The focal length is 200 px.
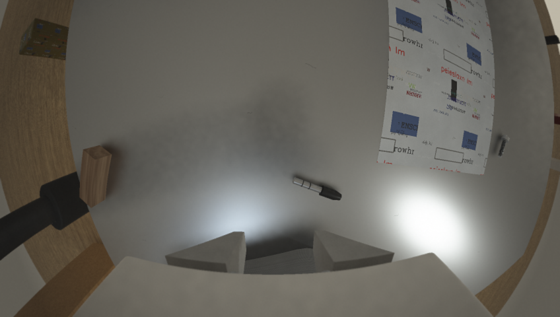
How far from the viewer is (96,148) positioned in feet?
0.586

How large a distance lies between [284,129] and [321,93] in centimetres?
4.8

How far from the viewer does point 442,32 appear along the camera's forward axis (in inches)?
6.31

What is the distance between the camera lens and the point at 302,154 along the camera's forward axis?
0.632 ft

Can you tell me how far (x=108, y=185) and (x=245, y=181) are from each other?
18.9 centimetres

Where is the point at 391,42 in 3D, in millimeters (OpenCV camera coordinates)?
(116, -120, 167)

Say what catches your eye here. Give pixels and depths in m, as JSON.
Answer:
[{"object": "block", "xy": [94, 175], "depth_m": 0.169}, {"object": "bolt", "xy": [504, 140], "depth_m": 0.180}, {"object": "plug", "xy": [318, 189], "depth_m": 0.192}]

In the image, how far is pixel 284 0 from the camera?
0.159 metres

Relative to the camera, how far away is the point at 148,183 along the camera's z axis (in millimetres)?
199

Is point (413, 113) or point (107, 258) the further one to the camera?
point (107, 258)

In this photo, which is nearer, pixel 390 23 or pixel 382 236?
pixel 390 23

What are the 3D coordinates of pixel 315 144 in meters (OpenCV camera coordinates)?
(0.034, -0.013, 0.191)

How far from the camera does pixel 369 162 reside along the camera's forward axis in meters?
0.195

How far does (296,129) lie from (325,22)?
0.362 ft

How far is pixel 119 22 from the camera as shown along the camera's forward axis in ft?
0.511

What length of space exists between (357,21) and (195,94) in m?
0.177

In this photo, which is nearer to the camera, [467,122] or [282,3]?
[282,3]

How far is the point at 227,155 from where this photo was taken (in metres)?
0.193
